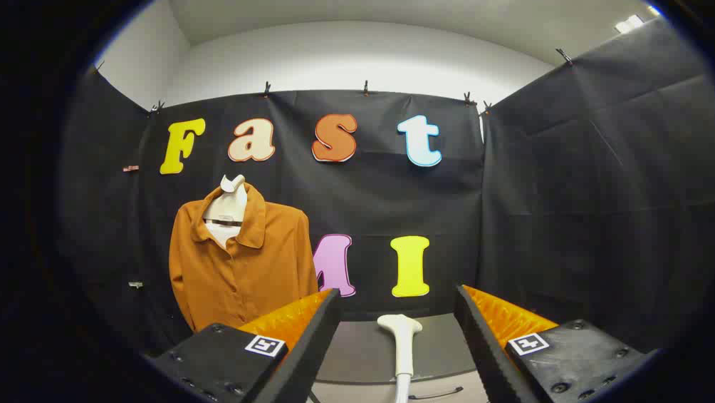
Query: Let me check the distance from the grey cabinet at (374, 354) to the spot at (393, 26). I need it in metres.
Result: About 2.162 metres apart.
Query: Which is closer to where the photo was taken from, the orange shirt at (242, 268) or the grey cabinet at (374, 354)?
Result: It's the grey cabinet.
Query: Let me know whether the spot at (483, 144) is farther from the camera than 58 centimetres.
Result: yep
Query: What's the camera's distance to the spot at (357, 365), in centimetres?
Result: It's roughly 37.4 centimetres from the lens.
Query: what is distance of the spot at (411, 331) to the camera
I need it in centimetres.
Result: Roughly 43.6 centimetres.
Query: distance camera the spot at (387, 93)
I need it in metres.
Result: Maybe 1.052 metres.
